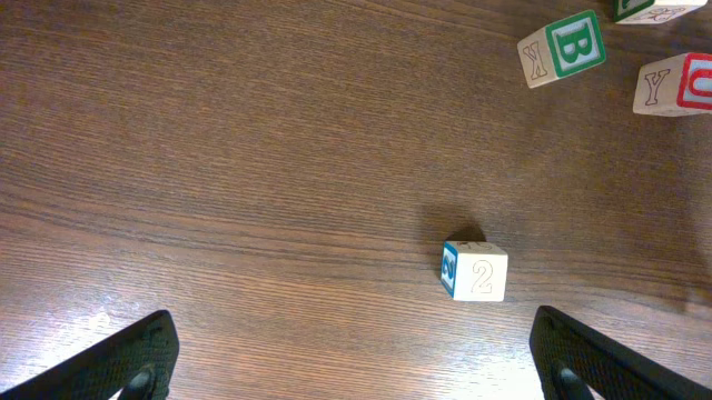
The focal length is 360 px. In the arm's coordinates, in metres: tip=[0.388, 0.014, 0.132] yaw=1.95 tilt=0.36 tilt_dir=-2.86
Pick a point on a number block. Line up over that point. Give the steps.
Number block: at (473, 270)
Spot straight below the gripper: (347, 232)
Offset right in the image ≈ 0.074 m
Offset up in the image ≈ -0.017 m
Image right, in the arm's axes = (cos(yaw), sin(yaw)) = (cos(1.95), sin(1.95)) = (-0.370, 0.929)
Image up, in the arm's axes = (-sin(yaw), cos(yaw)) = (-0.929, -0.370)
Move = offset right × image right + offset up × image up = 0.074 × (-0.370, 0.929) + (-0.017) × (-0.929, -0.370) = (-0.012, 0.075) m
Goal = tip + move = (0.388, 0.014) + (-0.012, 0.075) = (0.376, 0.089) m
Length of the move = √((-0.012)² + 0.075²) = 0.076 m
Lined up to begin with (within 0.02 m)? 0.076 ≥ 0.02, so no
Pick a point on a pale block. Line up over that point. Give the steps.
Pale block: at (673, 89)
Spot straight below the gripper: (347, 232)
Offset right in the image ≈ 0.188 m
Offset up in the image ≈ 0.090 m
Image right, in the arm's axes = (cos(yaw), sin(yaw)) = (cos(1.95), sin(1.95)) = (-0.370, 0.929)
Image up, in the arm's axes = (-sin(yaw), cos(yaw)) = (-0.929, -0.370)
Move = offset right × image right + offset up × image up = 0.188 × (-0.370, 0.929) + 0.090 × (-0.929, -0.370) = (-0.153, 0.141) m
Goal = tip + move = (0.388, 0.014) + (-0.153, 0.141) = (0.235, 0.155) m
Length of the move = √((-0.153)² + 0.141²) = 0.208 m
Lined up to begin with (within 0.02 m)? 0.208 ≥ 0.02, so no
